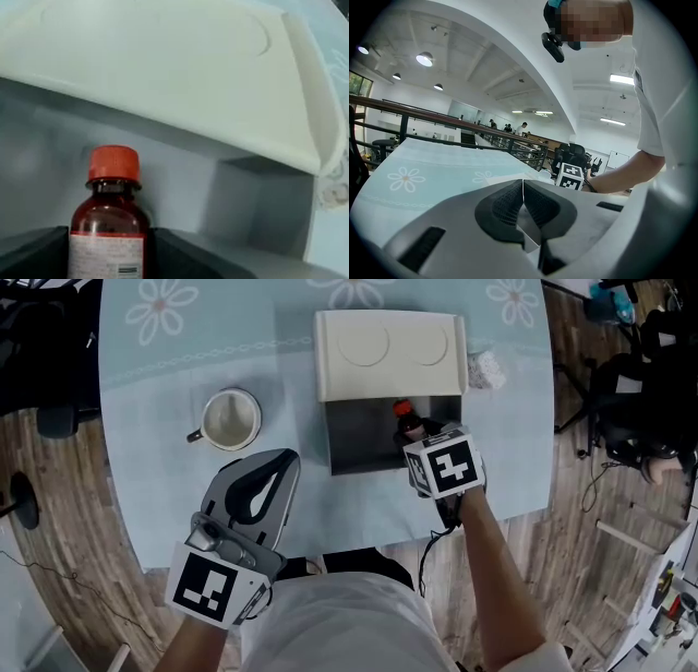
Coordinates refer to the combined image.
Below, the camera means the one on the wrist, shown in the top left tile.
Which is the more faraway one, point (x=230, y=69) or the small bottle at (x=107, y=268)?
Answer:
point (x=230, y=69)
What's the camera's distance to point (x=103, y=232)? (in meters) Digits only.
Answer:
0.079
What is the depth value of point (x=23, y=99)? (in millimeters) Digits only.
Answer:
143
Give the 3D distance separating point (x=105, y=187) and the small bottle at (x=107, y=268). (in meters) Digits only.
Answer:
0.039
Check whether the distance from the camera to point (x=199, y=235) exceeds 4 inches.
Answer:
yes
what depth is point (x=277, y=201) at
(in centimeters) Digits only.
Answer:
13.2
